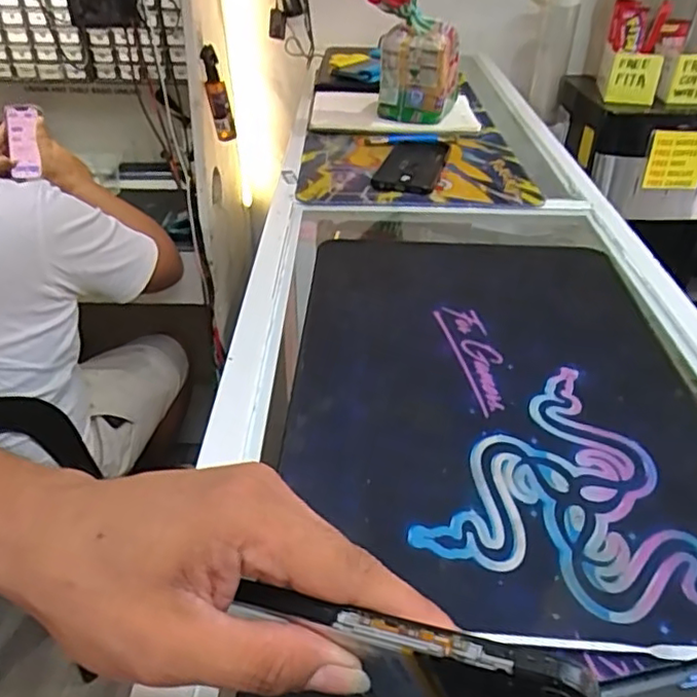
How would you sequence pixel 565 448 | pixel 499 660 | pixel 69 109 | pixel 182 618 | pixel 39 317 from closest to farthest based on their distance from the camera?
pixel 499 660 → pixel 182 618 → pixel 565 448 → pixel 39 317 → pixel 69 109

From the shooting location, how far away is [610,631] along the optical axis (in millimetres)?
311

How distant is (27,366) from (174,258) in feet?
1.068

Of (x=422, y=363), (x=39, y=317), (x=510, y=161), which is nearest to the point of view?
(x=422, y=363)

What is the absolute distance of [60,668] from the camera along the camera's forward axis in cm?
134.8

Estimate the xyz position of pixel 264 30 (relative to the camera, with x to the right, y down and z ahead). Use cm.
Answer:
(-17.3, -66.0, 131.9)

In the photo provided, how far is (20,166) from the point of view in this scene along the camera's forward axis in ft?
4.036

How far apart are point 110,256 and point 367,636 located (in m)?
0.907

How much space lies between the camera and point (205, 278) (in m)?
1.248

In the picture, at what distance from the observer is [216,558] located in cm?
20.6

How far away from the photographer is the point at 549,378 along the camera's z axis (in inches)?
18.61

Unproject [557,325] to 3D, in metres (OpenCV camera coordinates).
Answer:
(0.180, -0.020, 0.543)

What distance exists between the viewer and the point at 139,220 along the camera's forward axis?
116.3 centimetres

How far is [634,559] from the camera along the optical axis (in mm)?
345

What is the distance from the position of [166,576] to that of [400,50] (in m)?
0.816

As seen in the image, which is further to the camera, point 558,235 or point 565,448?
point 558,235

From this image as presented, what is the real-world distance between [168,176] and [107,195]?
0.270 m

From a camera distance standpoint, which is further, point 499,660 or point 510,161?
point 510,161

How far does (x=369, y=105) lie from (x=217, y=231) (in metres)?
0.430

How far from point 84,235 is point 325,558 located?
0.881 meters

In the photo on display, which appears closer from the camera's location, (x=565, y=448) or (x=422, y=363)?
(x=565, y=448)

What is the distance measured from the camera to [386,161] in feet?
2.735

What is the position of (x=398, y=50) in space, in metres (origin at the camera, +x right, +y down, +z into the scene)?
(0.068, -0.404, 0.860)
